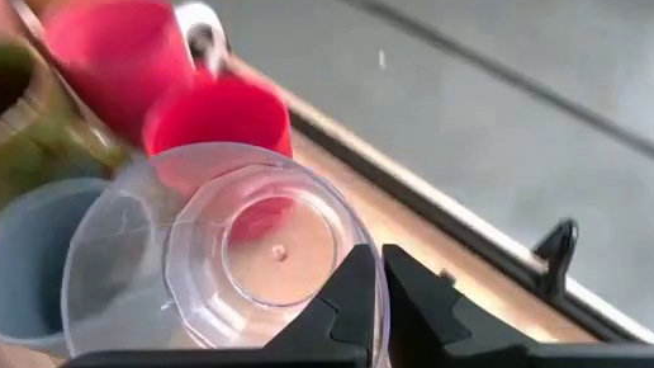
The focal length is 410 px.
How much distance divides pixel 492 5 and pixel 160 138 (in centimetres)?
243.6

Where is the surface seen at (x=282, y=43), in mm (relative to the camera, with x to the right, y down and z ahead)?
(-226, -709, 2104)

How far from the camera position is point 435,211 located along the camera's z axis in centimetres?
47.6

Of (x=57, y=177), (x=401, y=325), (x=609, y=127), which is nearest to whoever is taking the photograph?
(x=401, y=325)

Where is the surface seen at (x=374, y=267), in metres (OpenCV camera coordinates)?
(0.010, 0.018, 0.089)

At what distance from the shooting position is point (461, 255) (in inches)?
18.03

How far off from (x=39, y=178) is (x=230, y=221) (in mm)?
176

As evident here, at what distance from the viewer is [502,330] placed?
0.201ft

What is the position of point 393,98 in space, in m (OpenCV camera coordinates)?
(0.303, -0.387, 1.862)

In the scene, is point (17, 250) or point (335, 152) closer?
point (17, 250)

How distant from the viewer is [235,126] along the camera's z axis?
29.4 cm

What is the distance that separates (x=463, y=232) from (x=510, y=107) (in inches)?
61.36

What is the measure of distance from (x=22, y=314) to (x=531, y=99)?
6.580 feet

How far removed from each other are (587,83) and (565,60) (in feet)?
0.565

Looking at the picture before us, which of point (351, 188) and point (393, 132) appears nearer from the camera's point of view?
point (351, 188)

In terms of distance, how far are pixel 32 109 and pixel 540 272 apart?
1.526ft

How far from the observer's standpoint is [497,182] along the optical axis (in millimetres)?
1590

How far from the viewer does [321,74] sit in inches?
77.45

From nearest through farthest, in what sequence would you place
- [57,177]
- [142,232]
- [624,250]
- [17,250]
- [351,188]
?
[142,232], [17,250], [57,177], [351,188], [624,250]

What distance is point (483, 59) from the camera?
2.001 m

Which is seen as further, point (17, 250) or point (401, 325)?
point (17, 250)

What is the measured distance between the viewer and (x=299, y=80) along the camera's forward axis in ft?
6.369

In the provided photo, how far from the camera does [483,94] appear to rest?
1.865 metres
